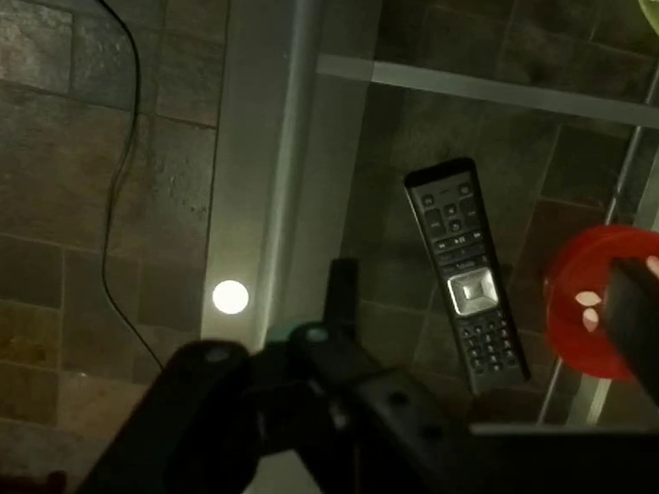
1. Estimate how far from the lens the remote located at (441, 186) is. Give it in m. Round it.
0.44 m.
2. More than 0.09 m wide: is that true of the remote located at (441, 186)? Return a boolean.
False
